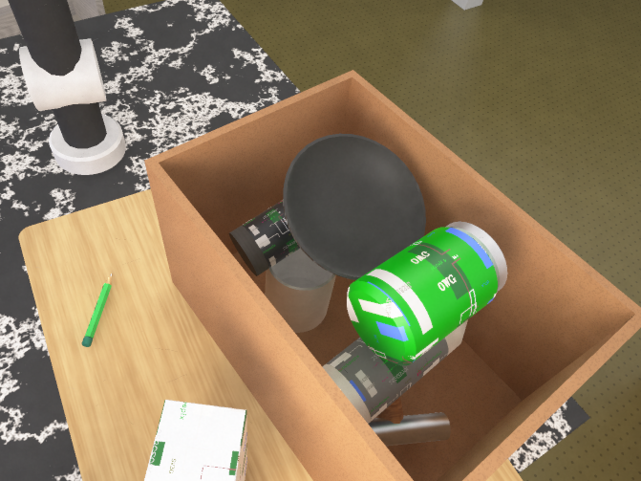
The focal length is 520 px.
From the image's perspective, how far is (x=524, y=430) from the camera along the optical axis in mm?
370

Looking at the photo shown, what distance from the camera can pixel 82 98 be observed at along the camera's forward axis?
2.138 ft

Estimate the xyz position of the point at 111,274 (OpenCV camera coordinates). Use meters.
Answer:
(-0.265, 0.043, 0.643)

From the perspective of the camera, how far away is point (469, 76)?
228.5 cm

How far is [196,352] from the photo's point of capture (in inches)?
23.77

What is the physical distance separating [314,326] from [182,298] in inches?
6.65

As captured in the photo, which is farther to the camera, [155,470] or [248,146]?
[248,146]

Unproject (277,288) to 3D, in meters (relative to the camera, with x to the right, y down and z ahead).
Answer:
(-0.047, 0.052, 0.563)

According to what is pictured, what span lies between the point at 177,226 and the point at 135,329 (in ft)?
0.617

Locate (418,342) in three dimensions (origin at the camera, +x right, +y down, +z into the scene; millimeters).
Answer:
(77, 80, 410)

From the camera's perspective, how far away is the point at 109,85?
0.858m

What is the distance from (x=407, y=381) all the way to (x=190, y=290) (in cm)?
26.3

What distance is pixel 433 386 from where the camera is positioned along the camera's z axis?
61.1 cm

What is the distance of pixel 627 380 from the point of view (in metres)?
1.516

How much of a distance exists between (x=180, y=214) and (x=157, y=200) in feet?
0.198

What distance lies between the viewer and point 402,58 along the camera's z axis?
7.571 feet

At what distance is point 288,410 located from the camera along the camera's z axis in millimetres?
485

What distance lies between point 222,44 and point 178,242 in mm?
568

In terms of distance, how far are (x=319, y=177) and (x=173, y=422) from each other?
0.909 feet
